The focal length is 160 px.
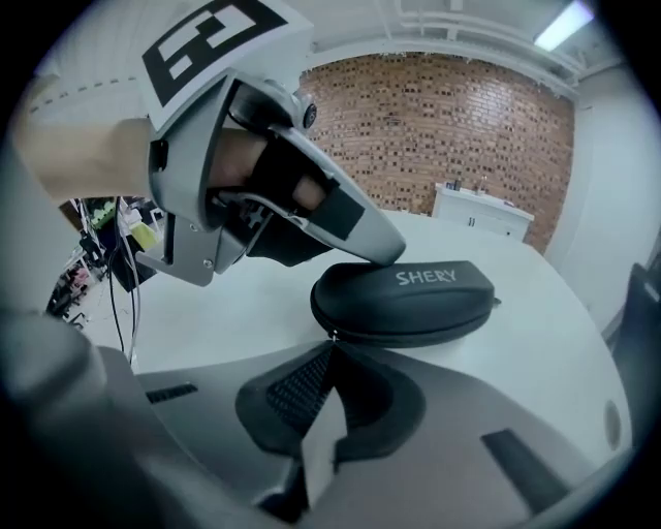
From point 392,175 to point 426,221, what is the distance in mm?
1630

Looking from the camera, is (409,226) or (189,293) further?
(409,226)

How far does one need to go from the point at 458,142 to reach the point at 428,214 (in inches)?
35.28

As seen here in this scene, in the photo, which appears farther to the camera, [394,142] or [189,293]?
[394,142]

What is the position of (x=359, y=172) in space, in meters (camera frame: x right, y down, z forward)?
(0.334, -1.174, 1.784)

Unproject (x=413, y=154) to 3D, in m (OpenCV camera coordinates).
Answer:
(0.892, -1.234, 1.415)

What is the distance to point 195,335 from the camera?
130mm

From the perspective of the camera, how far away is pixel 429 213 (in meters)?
1.677

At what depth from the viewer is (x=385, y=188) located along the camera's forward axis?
5.780 ft

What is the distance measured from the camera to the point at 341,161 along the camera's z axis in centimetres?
180.3

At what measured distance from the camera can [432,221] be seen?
1.277 feet

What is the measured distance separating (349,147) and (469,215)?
1.544m

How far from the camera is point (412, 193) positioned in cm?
165.2

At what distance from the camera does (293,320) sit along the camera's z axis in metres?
0.155

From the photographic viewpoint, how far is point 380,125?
4.544ft

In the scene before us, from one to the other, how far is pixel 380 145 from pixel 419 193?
2.392 ft

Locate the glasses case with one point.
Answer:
(403, 301)
